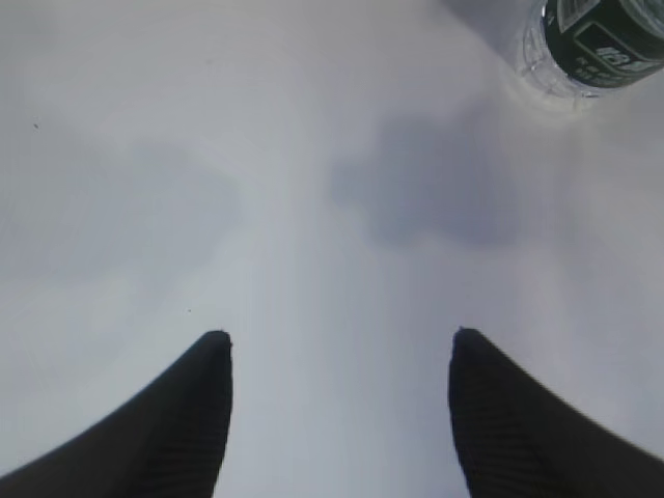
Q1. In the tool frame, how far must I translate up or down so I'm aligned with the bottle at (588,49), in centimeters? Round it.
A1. The TCP, moving up or down in the gripper frame to center on the bottle at (588,49), needs to go 7 cm up.

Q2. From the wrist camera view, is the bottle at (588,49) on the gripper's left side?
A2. no

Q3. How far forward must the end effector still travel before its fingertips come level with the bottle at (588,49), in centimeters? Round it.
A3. The bottle at (588,49) lies ahead of the gripper tips, along the gripper axis, by 13 cm.

